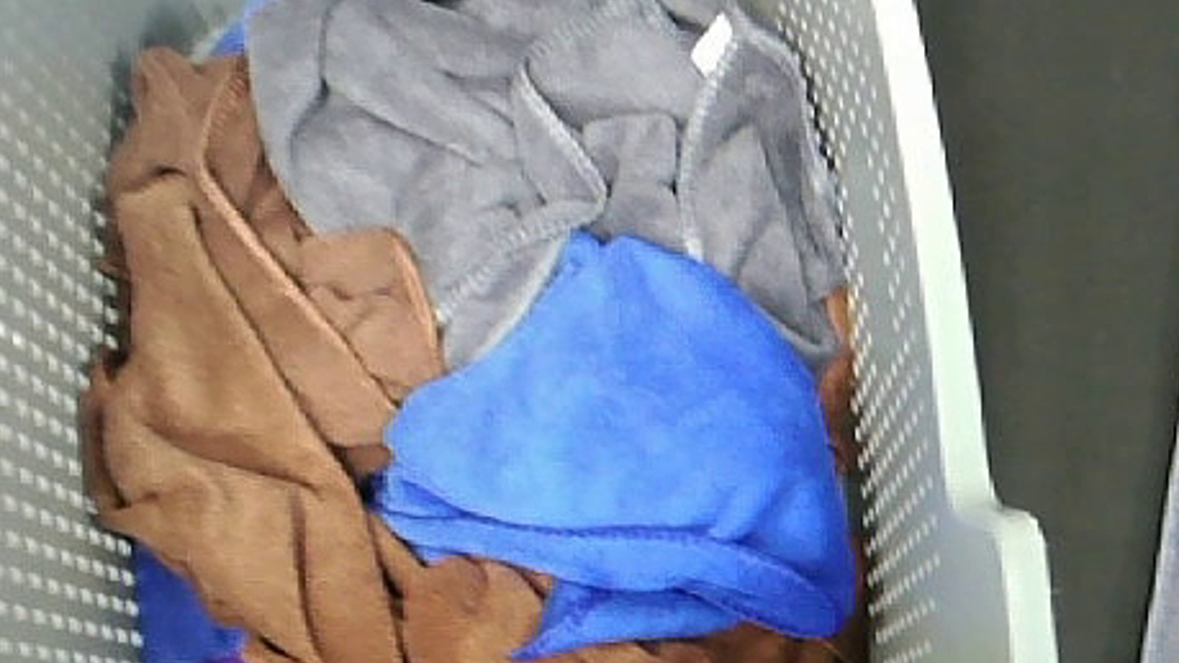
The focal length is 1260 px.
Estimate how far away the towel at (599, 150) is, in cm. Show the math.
True size ≈ 18.3 cm
Opposite edges: (268, 150), (815, 150)
Apparent size = 815 - 268 = 547 px
Depth = focal length × true size / apparent size = 1260 × 18.3 / 547 = 42.2 cm
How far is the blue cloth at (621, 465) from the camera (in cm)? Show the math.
True size ≈ 13.9 cm
Opposite edges: (501, 344), (789, 633)
Apparent size = √((789 - 501)² + (633 - 344)²) = 408 px
Depth = focal length × true size / apparent size = 1260 × 13.9 / 408 = 42.9 cm
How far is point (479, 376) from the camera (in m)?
0.432
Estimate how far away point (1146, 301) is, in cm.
49.2
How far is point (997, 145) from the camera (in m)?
0.505
